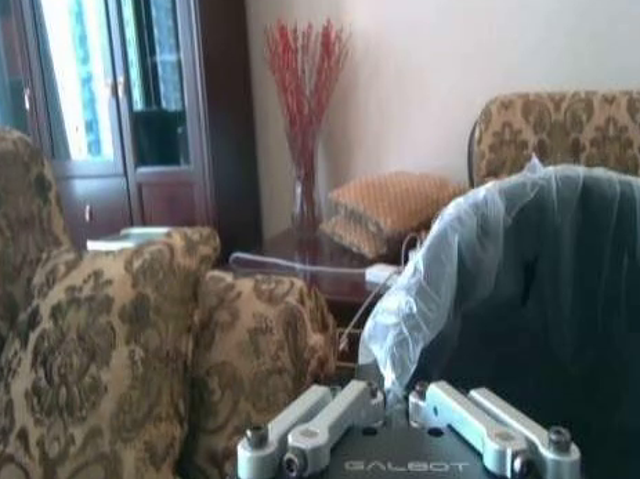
<question>Which sits closer to the camera, the surface at (234, 384) or the surface at (0, 26), in this frame?</question>
<answer>the surface at (234, 384)</answer>
<question>Which is the more faraway one, the surface at (159, 450) or the surface at (427, 356)?</question>
<answer>the surface at (159, 450)</answer>
<question>Camera distance of the surface at (600, 65) (centimetres)?</question>
<answer>roughly 175 centimeters</answer>
<question>Using depth, how far is the surface at (600, 65) from the surface at (234, 384) (centimetres)?</question>
<answer>roughly 177 centimeters</answer>
